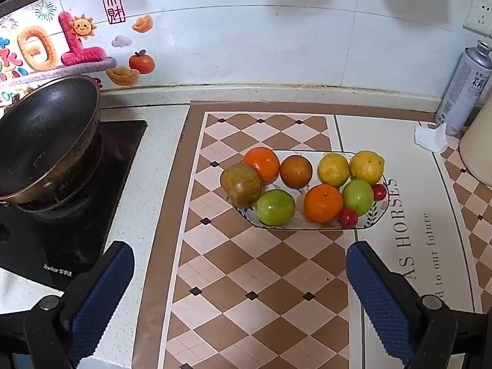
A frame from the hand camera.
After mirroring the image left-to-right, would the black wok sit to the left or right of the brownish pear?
right

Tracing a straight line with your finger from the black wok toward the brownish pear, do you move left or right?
right

